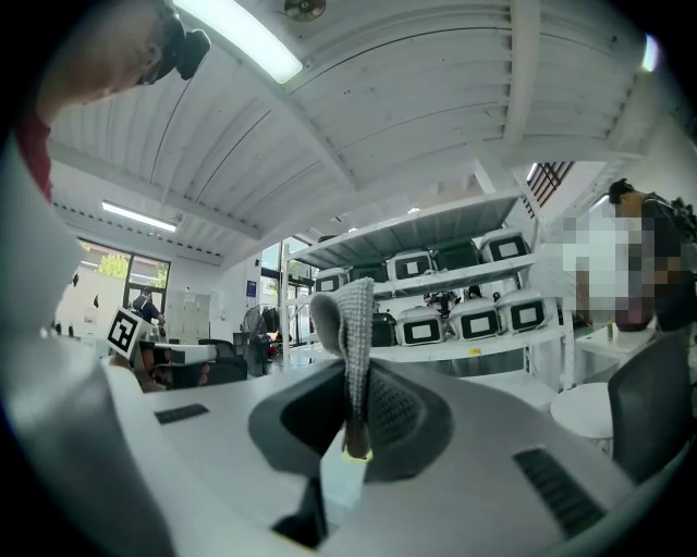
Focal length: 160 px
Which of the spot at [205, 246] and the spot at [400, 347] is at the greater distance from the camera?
The spot at [205, 246].

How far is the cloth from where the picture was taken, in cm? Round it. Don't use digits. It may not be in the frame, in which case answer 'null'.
Nine centimetres.

